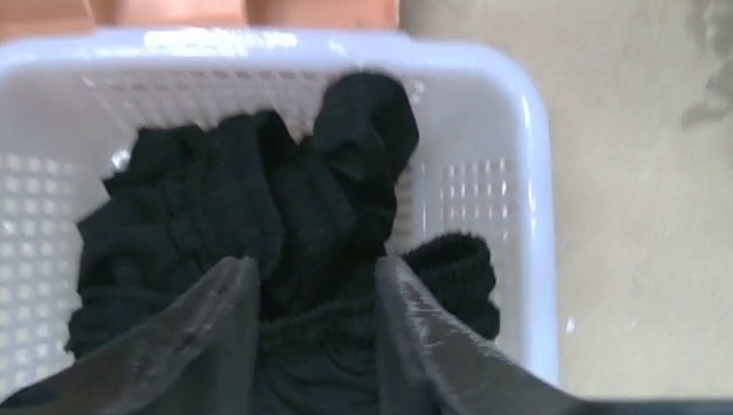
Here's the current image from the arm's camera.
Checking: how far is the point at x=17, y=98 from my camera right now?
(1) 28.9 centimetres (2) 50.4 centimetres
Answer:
1
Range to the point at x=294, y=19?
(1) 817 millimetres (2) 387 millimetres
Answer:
2
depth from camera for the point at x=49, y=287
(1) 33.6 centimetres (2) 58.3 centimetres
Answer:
1
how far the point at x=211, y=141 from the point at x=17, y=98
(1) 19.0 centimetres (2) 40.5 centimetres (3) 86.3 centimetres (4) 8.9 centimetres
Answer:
4
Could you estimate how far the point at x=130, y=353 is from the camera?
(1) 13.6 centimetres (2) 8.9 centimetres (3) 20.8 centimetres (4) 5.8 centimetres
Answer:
2
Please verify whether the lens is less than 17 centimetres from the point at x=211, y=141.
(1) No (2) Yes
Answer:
1
